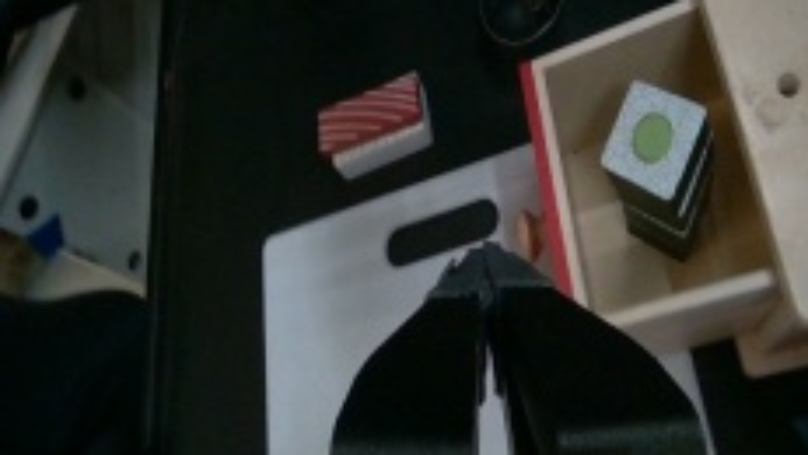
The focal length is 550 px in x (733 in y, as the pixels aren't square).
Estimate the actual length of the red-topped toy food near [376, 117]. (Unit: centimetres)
8
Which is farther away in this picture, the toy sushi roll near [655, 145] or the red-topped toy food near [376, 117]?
red-topped toy food
